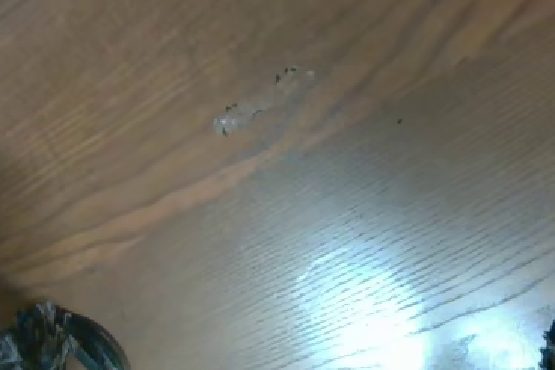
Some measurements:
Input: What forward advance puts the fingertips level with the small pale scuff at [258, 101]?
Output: About 263 mm
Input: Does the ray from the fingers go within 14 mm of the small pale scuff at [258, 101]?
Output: Nope
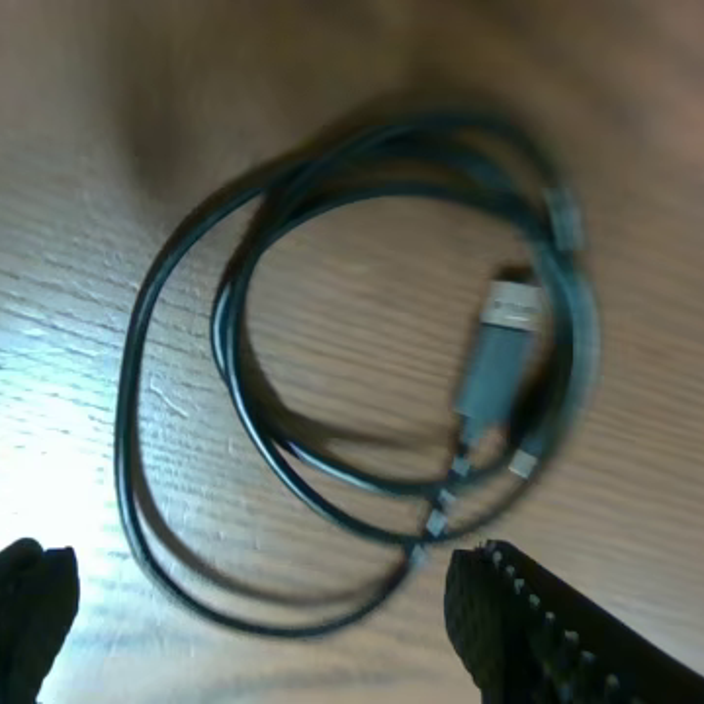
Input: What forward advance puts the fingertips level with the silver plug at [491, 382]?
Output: About 84 mm
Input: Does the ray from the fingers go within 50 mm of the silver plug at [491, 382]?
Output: Nope
